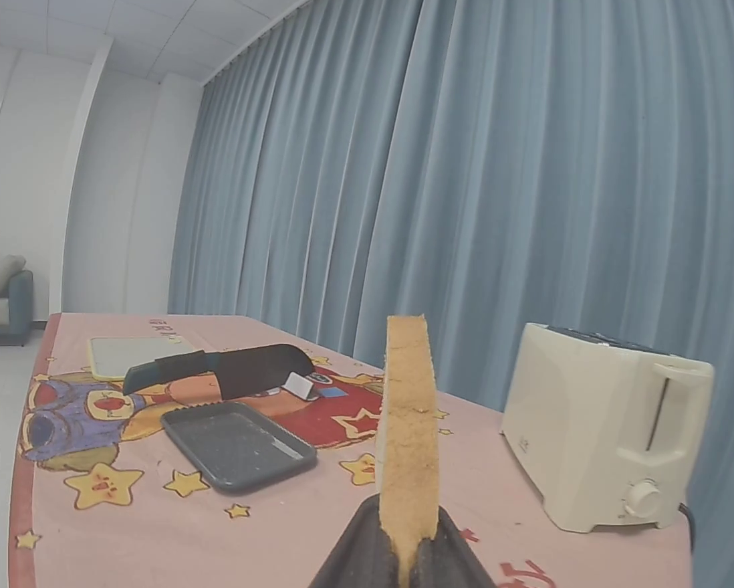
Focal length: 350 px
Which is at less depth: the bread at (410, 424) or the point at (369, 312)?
Between the point at (369, 312) and the bread at (410, 424), the nearer to the camera turns out to be the bread at (410, 424).
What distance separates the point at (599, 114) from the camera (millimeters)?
The range from the camera to the point at (599, 114) is 820mm.
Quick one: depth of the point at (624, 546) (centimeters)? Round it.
The camera sees the point at (624, 546) at a depth of 19cm.
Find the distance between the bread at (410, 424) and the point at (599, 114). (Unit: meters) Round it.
The distance from the bread at (410, 424) to the point at (599, 114) is 1.14m.
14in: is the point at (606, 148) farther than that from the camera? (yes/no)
yes
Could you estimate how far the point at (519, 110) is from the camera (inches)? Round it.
The z-distance from the camera to the point at (519, 110) is 40in.
